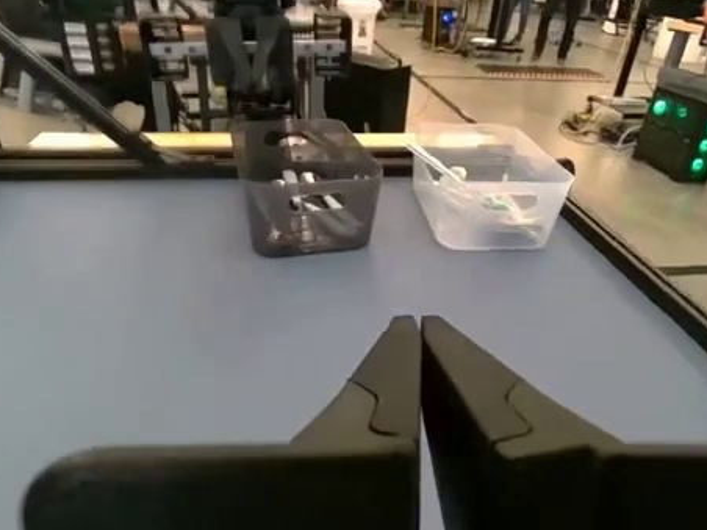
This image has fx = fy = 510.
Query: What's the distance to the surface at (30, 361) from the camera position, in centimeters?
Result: 37.9
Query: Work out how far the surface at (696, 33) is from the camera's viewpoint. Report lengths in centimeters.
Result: 319.4
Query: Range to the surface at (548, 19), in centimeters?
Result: 462.5
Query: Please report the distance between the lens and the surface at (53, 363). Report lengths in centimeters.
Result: 37.8
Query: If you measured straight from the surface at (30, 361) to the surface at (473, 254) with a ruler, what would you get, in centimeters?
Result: 41.1
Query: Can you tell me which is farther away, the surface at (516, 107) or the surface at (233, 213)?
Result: surface at (516, 107)
